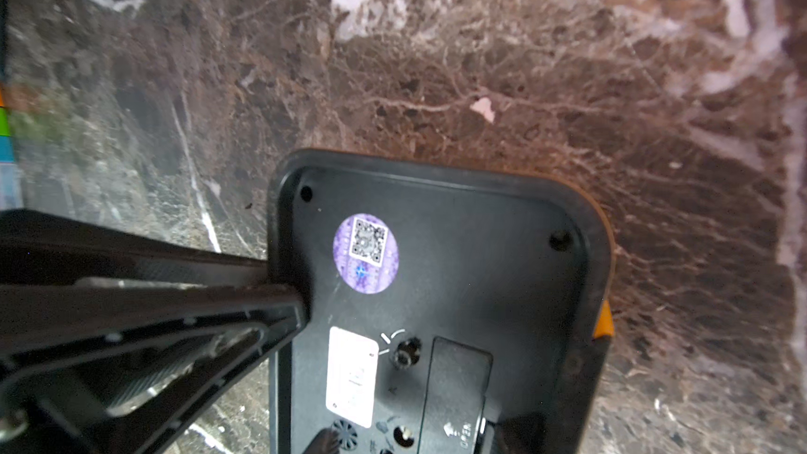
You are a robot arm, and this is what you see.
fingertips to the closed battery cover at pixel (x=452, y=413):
1.4 cm
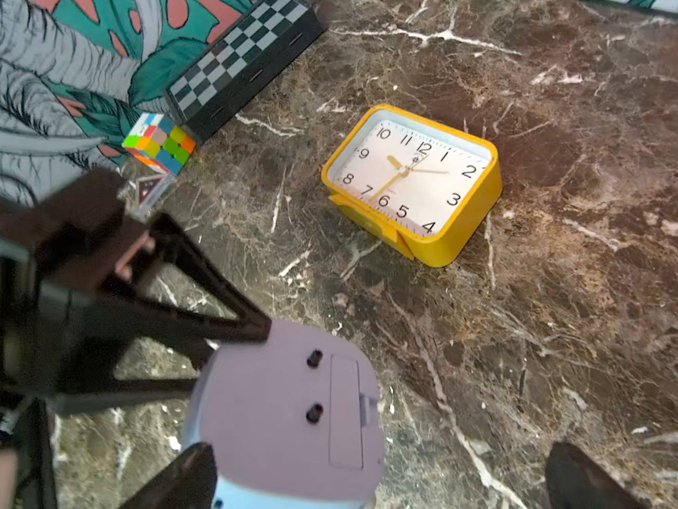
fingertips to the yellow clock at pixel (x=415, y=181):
24.1 cm
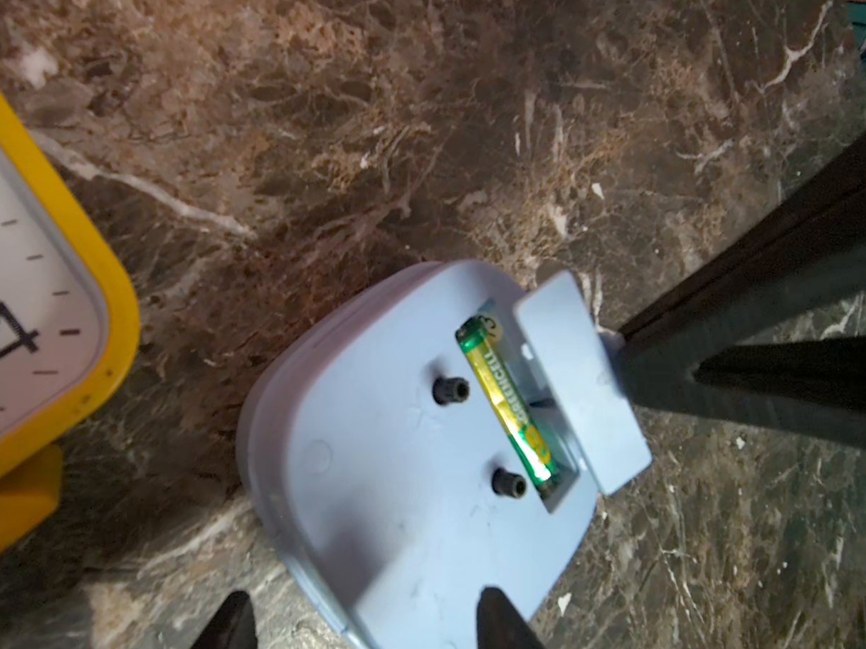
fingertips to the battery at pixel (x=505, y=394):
6.3 cm
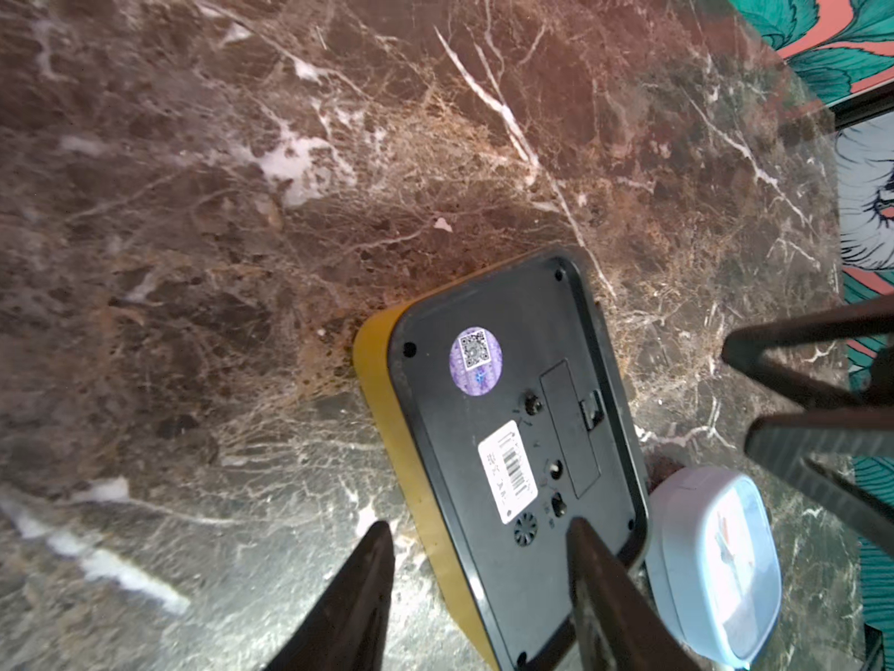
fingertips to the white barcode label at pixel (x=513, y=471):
5.1 cm
